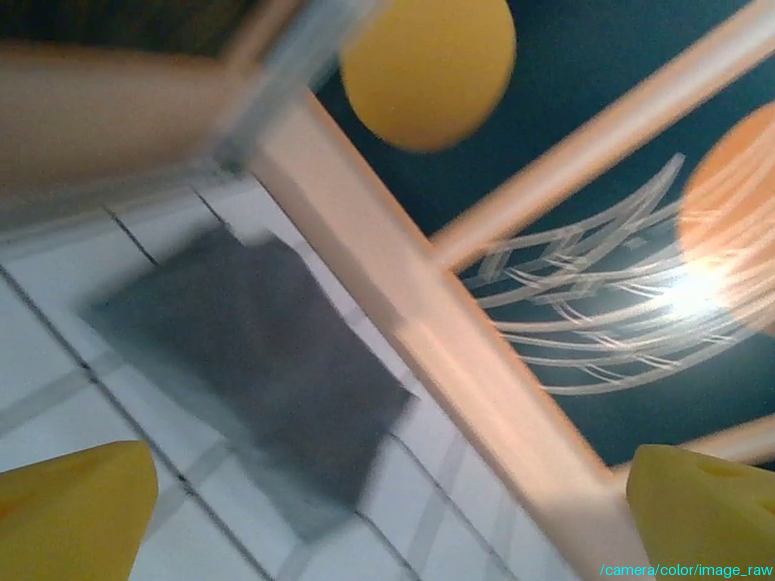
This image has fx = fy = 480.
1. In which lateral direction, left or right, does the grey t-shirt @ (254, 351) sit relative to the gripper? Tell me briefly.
Confirmed: left.
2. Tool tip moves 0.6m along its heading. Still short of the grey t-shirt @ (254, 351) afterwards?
no
